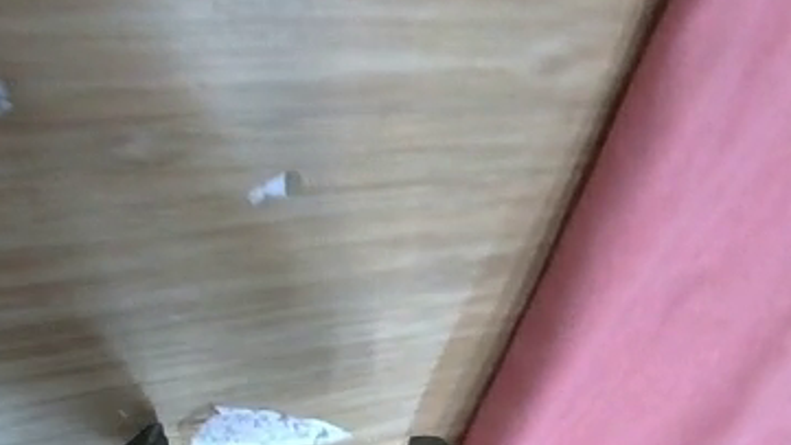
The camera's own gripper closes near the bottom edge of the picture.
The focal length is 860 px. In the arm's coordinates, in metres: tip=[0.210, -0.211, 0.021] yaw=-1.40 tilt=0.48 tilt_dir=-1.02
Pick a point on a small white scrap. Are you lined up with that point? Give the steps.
Small white scrap: at (233, 430)
Spot straight below the gripper: (266, 401)
Error right in the image ~ -0.006 m
Error up in the image ~ -0.005 m
Image right, in the arm's axes = (cos(yaw), sin(yaw)) = (cos(-1.40), sin(-1.40)) = (0.170, -0.985)
Image up, in the arm's axes = (-sin(yaw), cos(yaw)) = (0.985, 0.170)
Move = error right * image right + error up * image up = -0.006 * (0.170, -0.985) + (-0.005) * (0.985, 0.170) = (-0.006, 0.005) m
New position = tip + move = (0.210, -0.211) + (-0.006, 0.005) = (0.204, -0.206) m
Length of the move = sqrt((-0.006)**2 + 0.005**2) = 0.008 m
Lined up (within 0.02 m)? 0.008 < 0.02, so yes
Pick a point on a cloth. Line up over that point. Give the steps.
Cloth: at (774, 277)
Spot straight below the gripper: (266, 401)
Error right in the image ~ 0.134 m
Error up in the image ~ -0.013 m (as if seen from straight overhead; perspective puts the point's pixel above the landing spot)
Image right, in the arm's axes = (cos(yaw), sin(yaw)) = (cos(-1.40), sin(-1.40)) = (0.170, -0.985)
Image up, in the arm's axes = (-sin(yaw), cos(yaw)) = (0.985, 0.170)
Move = error right * image right + error up * image up = 0.134 * (0.170, -0.985) + (-0.013) * (0.985, 0.170) = (0.010, -0.134) m
New position = tip + move = (0.210, -0.211) + (0.010, -0.134) = (0.220, -0.345) m
Length of the move = sqrt(0.010**2 + (-0.134)**2) = 0.134 m
Lined up to begin with (within 0.02 m)? 0.134 >= 0.02, so no
